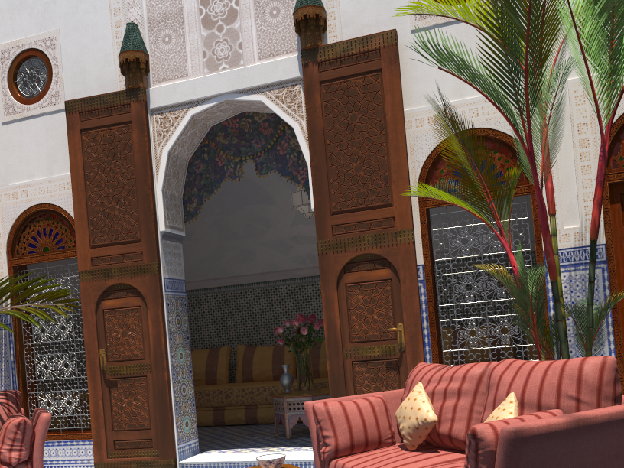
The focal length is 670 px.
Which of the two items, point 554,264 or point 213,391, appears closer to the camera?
point 554,264

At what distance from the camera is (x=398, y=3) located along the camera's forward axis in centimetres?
406

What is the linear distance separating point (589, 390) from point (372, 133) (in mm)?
2194

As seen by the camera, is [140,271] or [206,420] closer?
[140,271]

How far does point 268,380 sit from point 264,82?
9.89ft

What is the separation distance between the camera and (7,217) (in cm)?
483

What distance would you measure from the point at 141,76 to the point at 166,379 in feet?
6.43

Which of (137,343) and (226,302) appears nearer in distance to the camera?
(137,343)

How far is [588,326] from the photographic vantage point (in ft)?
9.14

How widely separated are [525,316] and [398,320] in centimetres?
101

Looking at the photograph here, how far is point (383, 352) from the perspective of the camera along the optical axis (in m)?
3.79

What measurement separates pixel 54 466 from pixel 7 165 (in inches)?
84.6

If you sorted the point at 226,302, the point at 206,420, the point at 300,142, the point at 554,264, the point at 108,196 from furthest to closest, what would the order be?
the point at 226,302 → the point at 206,420 → the point at 108,196 → the point at 300,142 → the point at 554,264

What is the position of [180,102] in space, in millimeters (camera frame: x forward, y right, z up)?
(4448, -842, 830)

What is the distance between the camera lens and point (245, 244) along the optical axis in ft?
22.1

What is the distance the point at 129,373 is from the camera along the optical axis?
14.1 feet

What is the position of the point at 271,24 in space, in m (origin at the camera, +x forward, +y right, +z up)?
(4.31, -0.25, 1.26)

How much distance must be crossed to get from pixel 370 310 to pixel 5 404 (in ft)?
7.13

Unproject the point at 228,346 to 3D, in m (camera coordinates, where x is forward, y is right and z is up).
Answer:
(6.69, -0.85, -1.13)

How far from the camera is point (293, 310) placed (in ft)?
21.3

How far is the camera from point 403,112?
3.92 m

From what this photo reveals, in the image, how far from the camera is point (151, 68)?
180 inches

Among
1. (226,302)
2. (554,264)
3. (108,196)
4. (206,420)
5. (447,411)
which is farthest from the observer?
(226,302)
